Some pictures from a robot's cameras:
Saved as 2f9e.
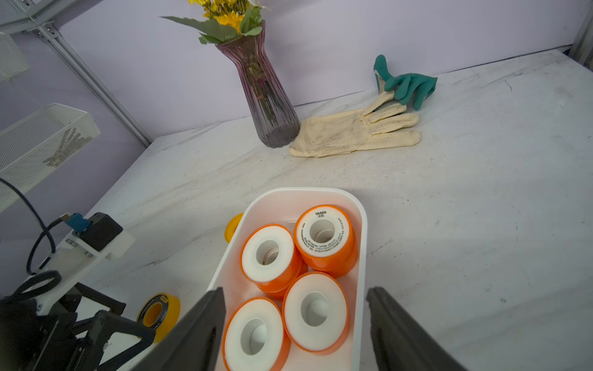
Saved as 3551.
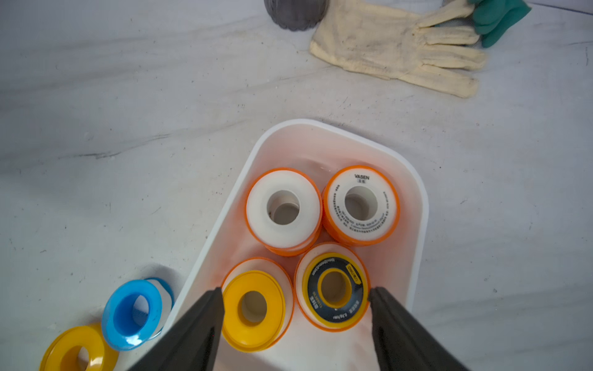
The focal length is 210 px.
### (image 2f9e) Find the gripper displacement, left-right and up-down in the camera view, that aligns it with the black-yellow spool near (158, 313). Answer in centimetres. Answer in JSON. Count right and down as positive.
{"right_cm": -19.4, "down_cm": 20.3}

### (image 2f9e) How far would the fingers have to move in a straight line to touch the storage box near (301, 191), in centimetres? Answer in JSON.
{"answer_cm": 20.0}

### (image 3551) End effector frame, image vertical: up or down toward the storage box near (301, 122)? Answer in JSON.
{"answer": "up"}

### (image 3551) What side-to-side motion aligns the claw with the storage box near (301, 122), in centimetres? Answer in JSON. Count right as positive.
{"right_cm": 0.7}

